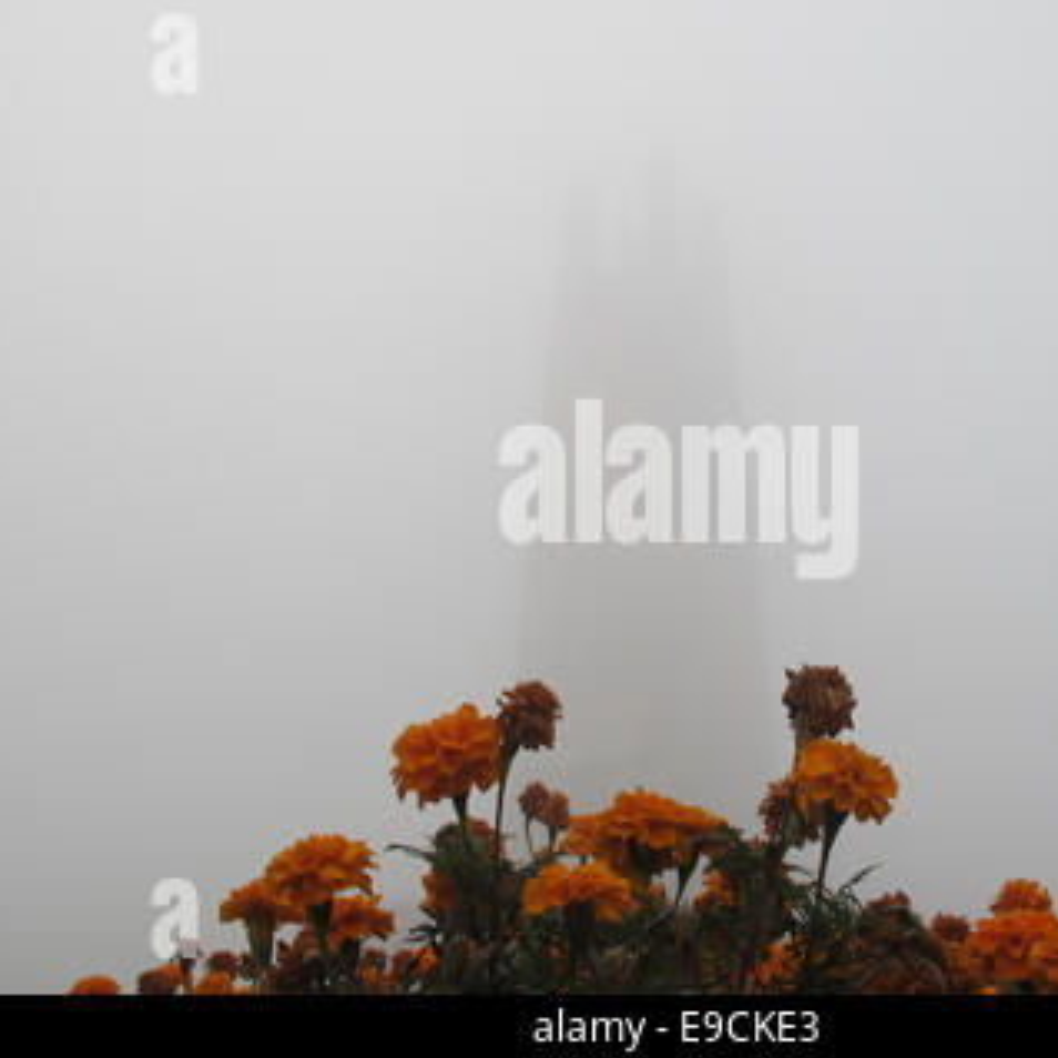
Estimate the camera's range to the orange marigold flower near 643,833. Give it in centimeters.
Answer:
Approximately 47.3 cm.
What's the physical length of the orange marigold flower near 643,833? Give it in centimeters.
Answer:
Approximately 5.8 cm.
